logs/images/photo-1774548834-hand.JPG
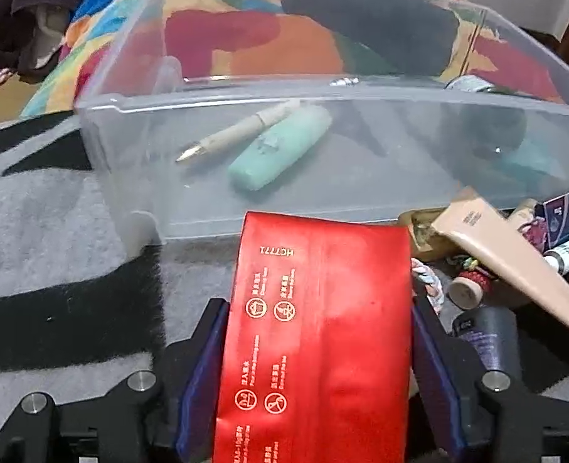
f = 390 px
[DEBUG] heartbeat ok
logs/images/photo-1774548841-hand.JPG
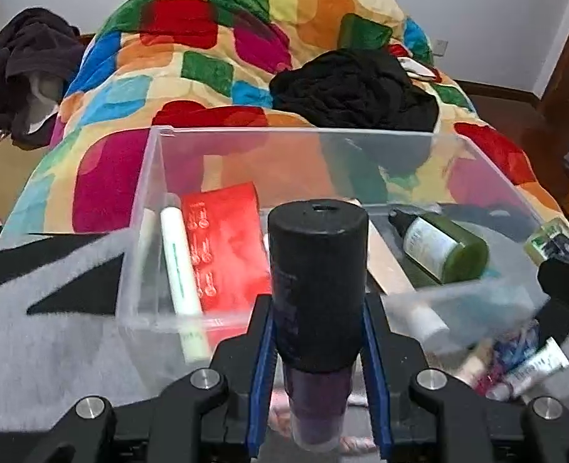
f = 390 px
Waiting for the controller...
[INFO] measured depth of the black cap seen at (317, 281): 9cm
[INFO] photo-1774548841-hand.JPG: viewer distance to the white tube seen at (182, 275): 22cm
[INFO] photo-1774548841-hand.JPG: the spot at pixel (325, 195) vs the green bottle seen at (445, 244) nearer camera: The green bottle seen at (445, 244)
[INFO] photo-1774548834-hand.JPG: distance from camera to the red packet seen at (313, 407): 10cm
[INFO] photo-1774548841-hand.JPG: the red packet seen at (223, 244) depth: 25cm
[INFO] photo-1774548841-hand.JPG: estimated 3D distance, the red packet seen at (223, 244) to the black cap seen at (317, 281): 16cm
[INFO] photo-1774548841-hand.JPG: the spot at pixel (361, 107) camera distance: 63cm
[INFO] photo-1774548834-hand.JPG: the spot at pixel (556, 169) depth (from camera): 17cm
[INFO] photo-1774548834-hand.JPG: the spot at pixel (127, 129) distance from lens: 12cm
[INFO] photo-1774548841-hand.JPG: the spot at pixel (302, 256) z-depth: 9cm
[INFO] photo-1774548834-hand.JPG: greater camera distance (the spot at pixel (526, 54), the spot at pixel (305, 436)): The spot at pixel (526, 54)
